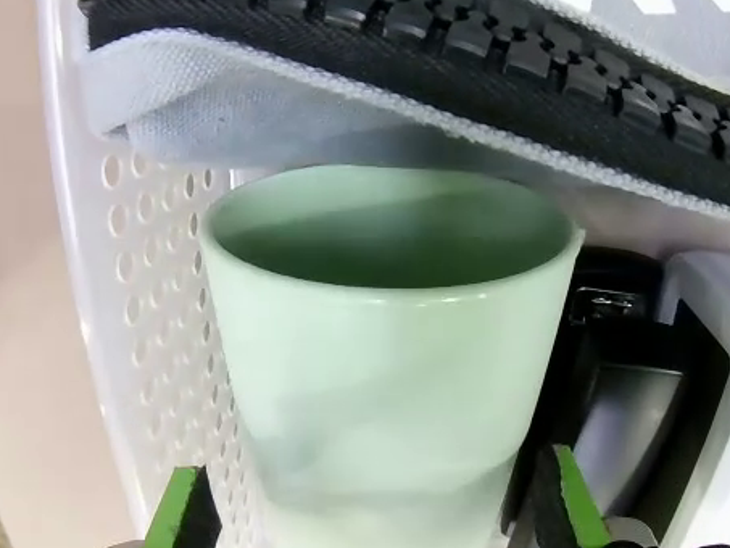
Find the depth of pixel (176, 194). It's about 166mm away.
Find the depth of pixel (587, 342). It's about 143mm away.
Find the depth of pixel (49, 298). It's about 227mm away.
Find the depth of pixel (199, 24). It's about 80mm away.
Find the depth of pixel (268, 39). It's about 78mm away.
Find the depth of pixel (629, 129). It's about 69mm away.
